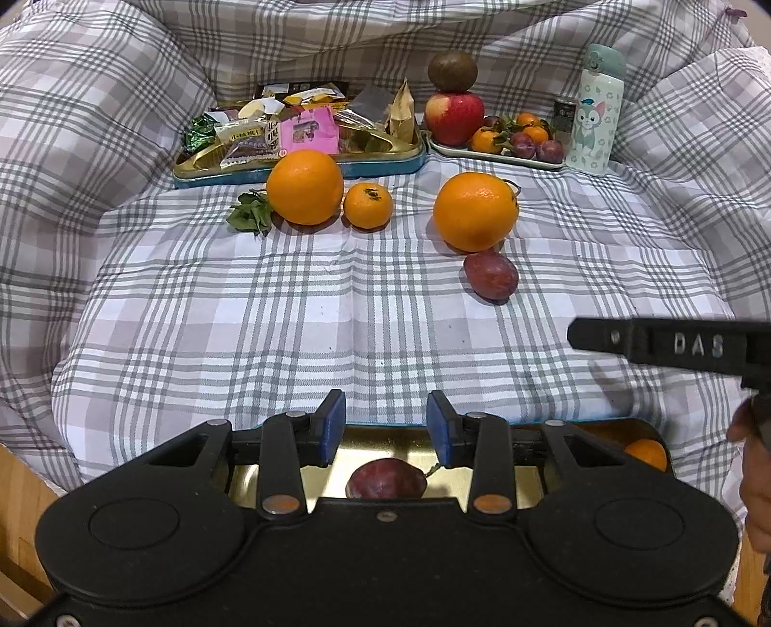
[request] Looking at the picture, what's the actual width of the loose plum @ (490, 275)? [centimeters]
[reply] 4.6
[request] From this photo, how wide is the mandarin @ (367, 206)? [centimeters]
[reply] 4.5
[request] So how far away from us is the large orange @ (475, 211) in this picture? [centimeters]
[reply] 26.9
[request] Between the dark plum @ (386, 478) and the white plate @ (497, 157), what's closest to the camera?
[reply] dark plum
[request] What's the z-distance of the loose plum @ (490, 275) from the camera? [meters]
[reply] 0.258
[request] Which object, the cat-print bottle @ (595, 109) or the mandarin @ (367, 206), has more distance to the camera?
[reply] cat-print bottle
